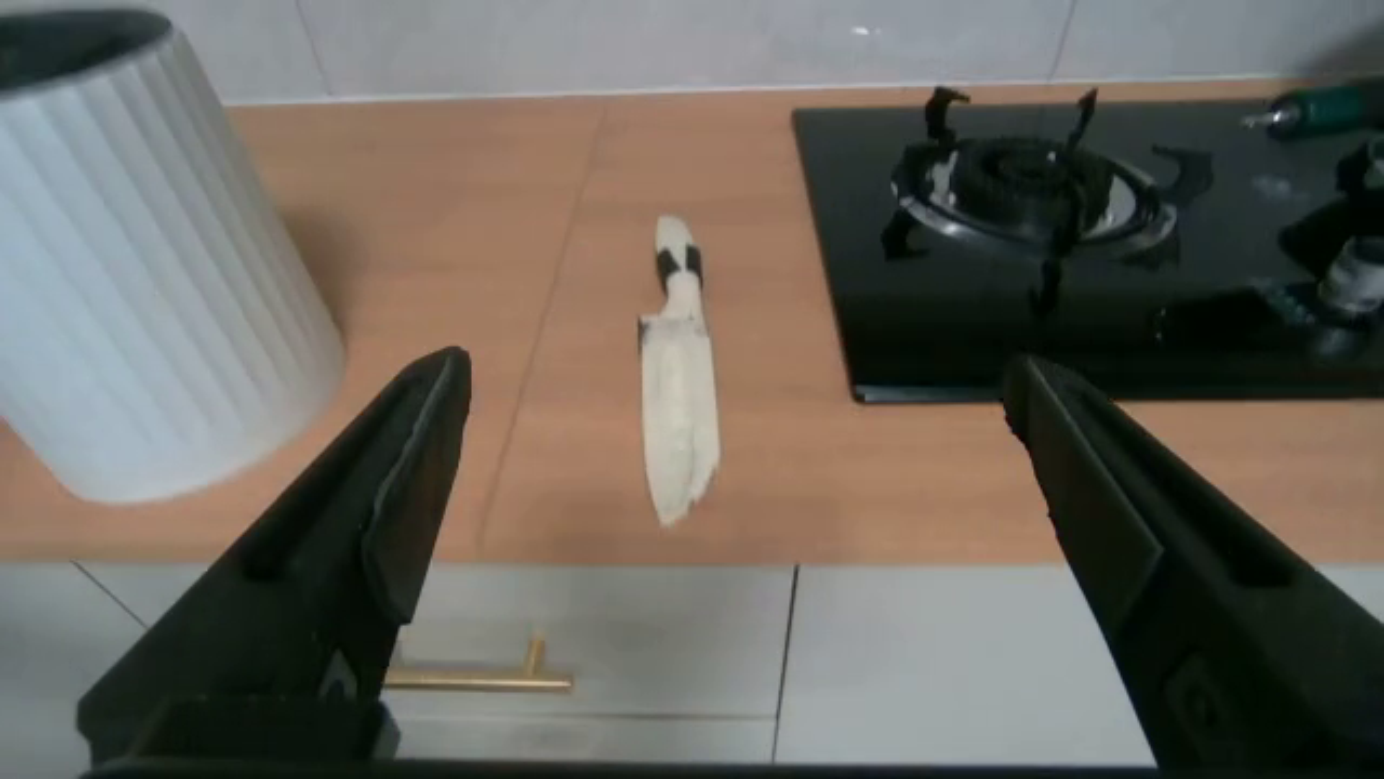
[request] depth from camera for the holder
[A] 12 inches [B] 3 inches [C] 6 inches [D] 23 inches
[reply] [A]
[request] Would a 2.4 inches slot accommodate the knife widthwise?
[A] Yes [B] No
[reply] [A]
[request] For this image, determine the depth of the knife.
[A] 8 inches [B] 16 inches
[reply] [B]
